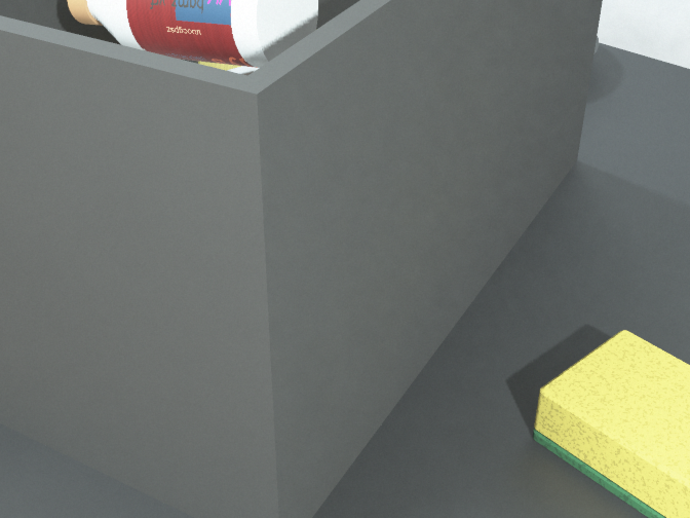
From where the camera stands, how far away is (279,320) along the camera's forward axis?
35.8 cm

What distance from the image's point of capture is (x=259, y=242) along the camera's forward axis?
332 millimetres

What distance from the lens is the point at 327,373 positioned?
412mm

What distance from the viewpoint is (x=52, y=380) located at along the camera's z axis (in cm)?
44.5

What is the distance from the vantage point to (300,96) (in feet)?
1.062

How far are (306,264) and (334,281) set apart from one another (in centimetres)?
2.9

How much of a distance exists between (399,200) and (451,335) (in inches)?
5.65

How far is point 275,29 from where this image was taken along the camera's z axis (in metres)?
0.485

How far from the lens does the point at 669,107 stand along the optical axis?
2.564 feet

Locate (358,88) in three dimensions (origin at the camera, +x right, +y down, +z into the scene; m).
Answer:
(0.005, -0.062, 0.361)

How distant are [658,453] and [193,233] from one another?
22.9cm

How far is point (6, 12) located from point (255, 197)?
0.334m

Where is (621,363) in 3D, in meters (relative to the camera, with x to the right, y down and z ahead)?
(0.134, 0.050, 0.482)

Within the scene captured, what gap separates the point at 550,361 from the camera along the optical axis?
53.4 centimetres

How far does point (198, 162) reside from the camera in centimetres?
32.7

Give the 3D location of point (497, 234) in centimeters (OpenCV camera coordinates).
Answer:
(8.9, -1.4, 58.3)

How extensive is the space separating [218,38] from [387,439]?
21.5cm
